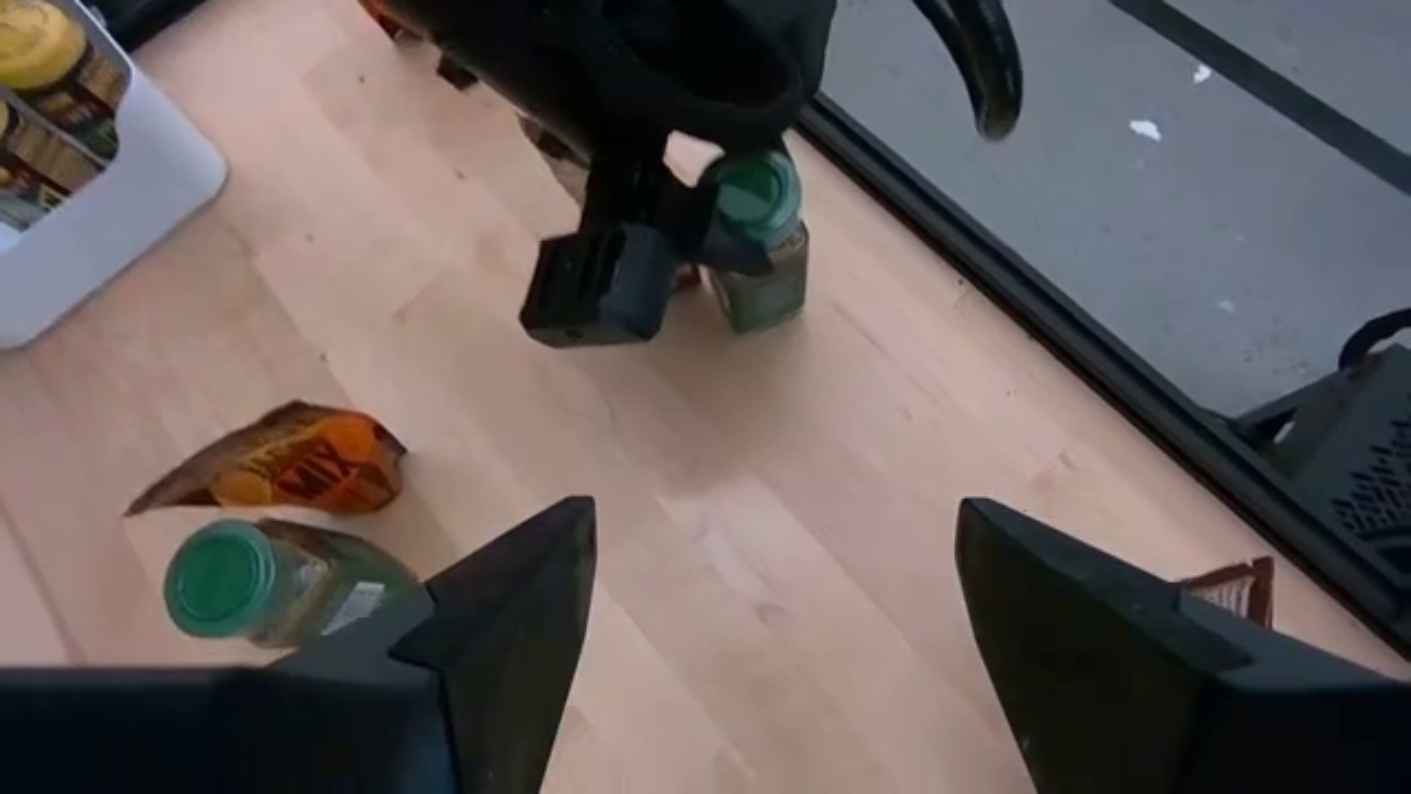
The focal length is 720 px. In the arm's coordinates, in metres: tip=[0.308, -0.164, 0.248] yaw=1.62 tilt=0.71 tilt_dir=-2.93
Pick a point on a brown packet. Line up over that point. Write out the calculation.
Brown packet: pixel (311, 459)
Going straight down, the gripper lands at: (803, 611)
Gap right in the picture: about -0.228 m
Gap up in the picture: about 0.067 m
Picture right, in the arm's axes = (cos(yaw), sin(yaw)) = (cos(1.62), sin(1.62)) = (-0.049, 0.999)
Picture up, in the arm's axes = (-sin(yaw), cos(yaw)) = (-0.999, -0.049)
Move = gap right * picture right + gap up * picture up = -0.228 * (-0.049, 0.999) + 0.067 * (-0.999, -0.049) = (-0.056, -0.231) m
New position = tip + move = (0.308, -0.164) + (-0.056, -0.231) = (0.252, -0.395) m
Length of the move = sqrt((-0.056)^2 + (-0.231)^2) = 0.238 m
Lined up before the move (within 0.02 m)? 0.238 >= 0.02, so no
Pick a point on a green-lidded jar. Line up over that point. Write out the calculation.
Green-lidded jar: pixel (272, 581)
Going straight down, the gripper lands at: (803, 611)
Gap right in the picture: about -0.199 m
Gap up in the picture: about 0.007 m
Picture right, in the arm's axes = (cos(yaw), sin(yaw)) = (cos(1.62), sin(1.62)) = (-0.049, 0.999)
Picture up, in the arm's axes = (-sin(yaw), cos(yaw)) = (-0.999, -0.049)
Move = gap right * picture right + gap up * picture up = -0.199 * (-0.049, 0.999) + 0.007 * (-0.999, -0.049) = (0.003, -0.199) m
New position = tip + move = (0.308, -0.164) + (0.003, -0.199) = (0.311, -0.363) m
Length of the move = sqrt(0.003^2 + (-0.199)^2) = 0.199 m
Lined up before the move (within 0.02 m)? 0.199 >= 0.02, so no
